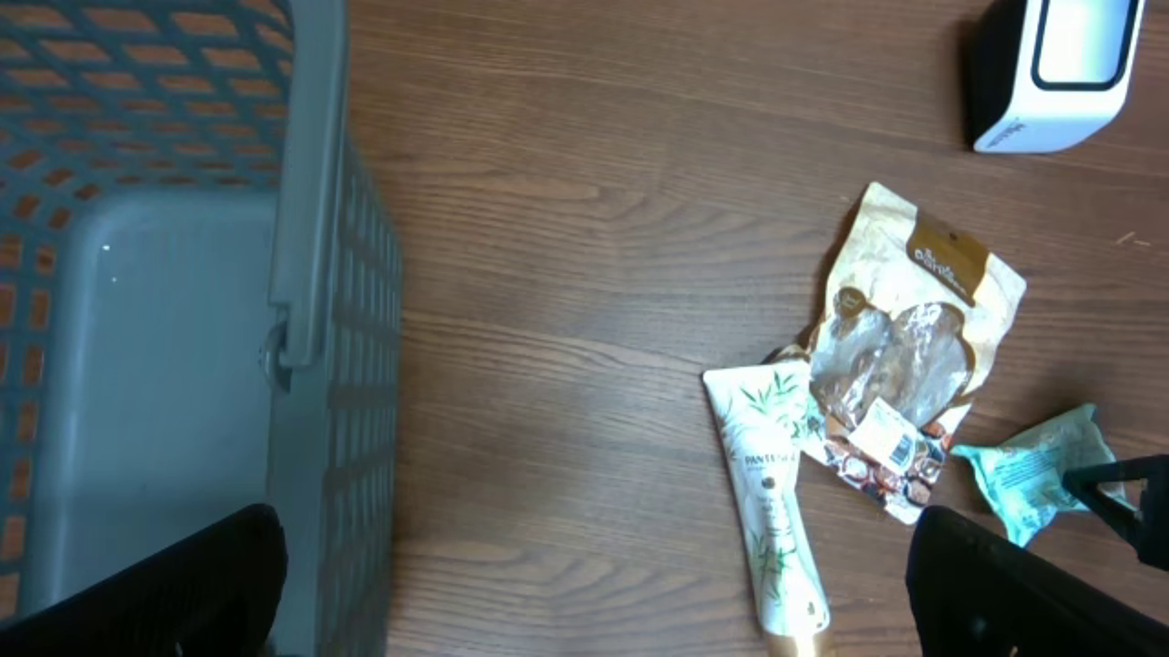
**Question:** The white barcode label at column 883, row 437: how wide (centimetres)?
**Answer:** 4.6 cm

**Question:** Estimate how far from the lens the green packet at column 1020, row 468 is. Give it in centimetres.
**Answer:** 44.8 cm

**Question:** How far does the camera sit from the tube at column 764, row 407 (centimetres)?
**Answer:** 43.3 cm

